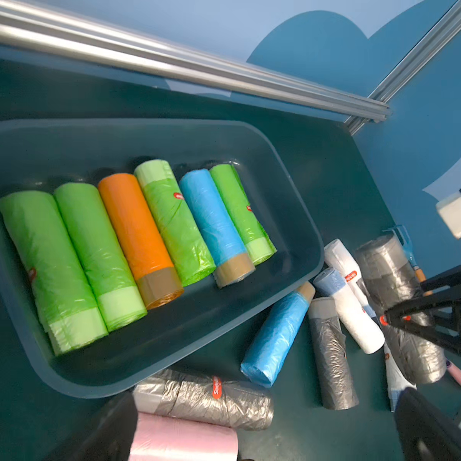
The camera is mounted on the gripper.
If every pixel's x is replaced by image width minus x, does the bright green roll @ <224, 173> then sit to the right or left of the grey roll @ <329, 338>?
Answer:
right
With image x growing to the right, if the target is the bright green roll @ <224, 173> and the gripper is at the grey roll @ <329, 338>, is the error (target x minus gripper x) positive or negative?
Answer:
negative
